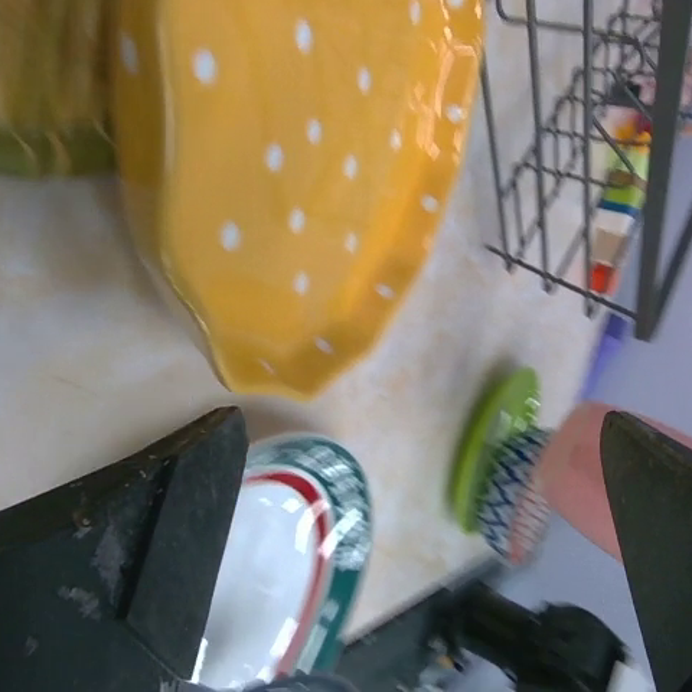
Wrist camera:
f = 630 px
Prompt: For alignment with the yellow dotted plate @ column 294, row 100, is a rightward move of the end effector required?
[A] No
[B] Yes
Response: A

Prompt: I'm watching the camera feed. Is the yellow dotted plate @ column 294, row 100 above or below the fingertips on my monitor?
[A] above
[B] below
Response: A

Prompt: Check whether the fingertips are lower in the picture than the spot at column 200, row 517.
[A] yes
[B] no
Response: B

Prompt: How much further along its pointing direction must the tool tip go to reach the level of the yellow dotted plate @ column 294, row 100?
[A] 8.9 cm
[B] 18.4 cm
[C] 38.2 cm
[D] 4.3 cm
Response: A

